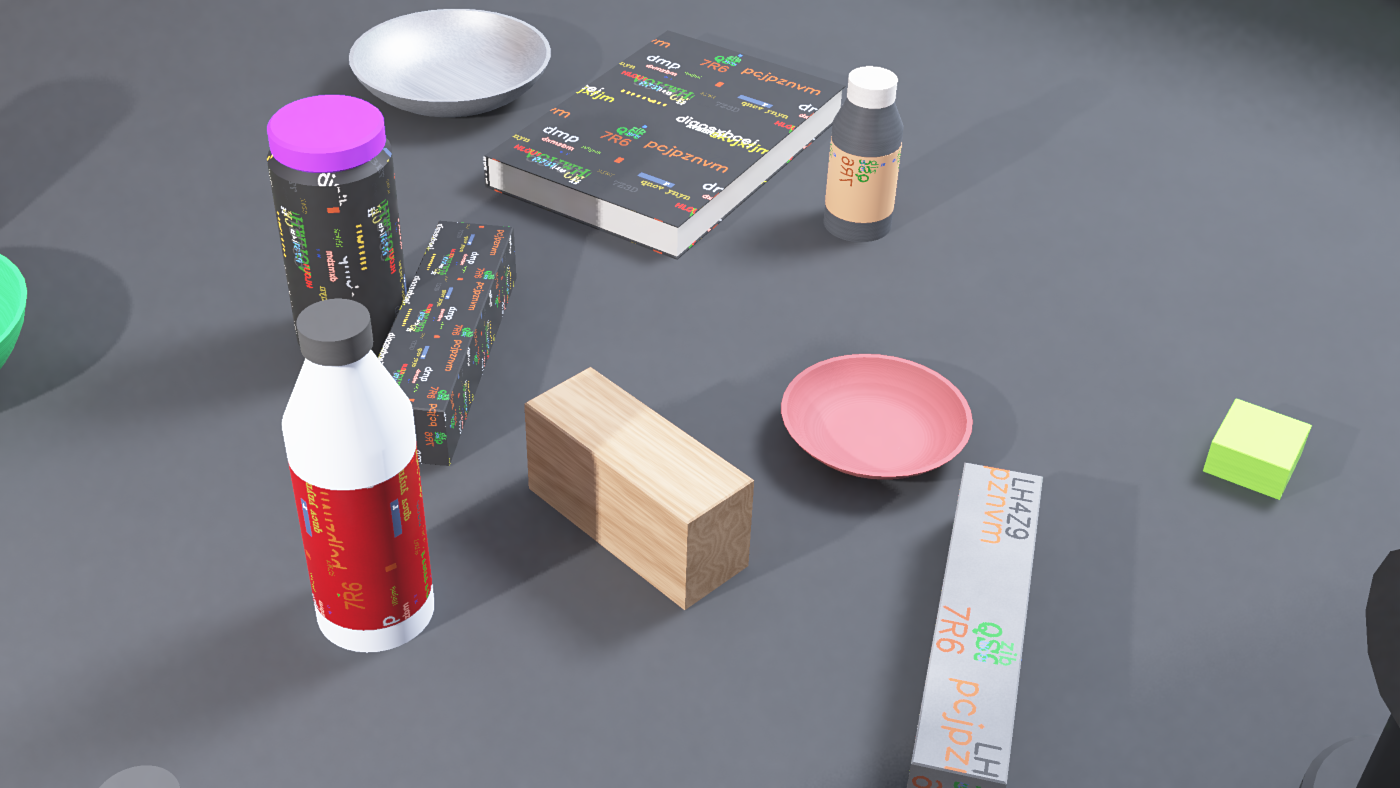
Question: the camera and the block @ (1257, 448) more than 34 centimeters apart? (yes/no)
Answer: Yes

Question: Taking depth into account, what's the distance between the surface at (974, 747) and the surface at (80, 394)?
Answer: Roughly 53.4 centimeters

Question: How far away from the viewer does the jar @ (337, 207) sit?
Answer: Roughly 83.3 centimeters

Question: I want to know how far the book @ (665, 142) is from the camera.
Answer: Roughly 106.6 centimeters

Question: I want to know how far the bottle @ (357, 485) is from the camera.
Answer: Roughly 67.6 centimeters

Question: How far is the surface at (919, 211) from me, looking through this camera?
Answer: Roughly 105.4 centimeters

Question: Depth of the surface at (894, 124) from the viewer?
Answer: Roughly 98.0 centimeters

Question: What's the depth to the surface at (80, 394)?
Answer: Roughly 88.2 centimeters

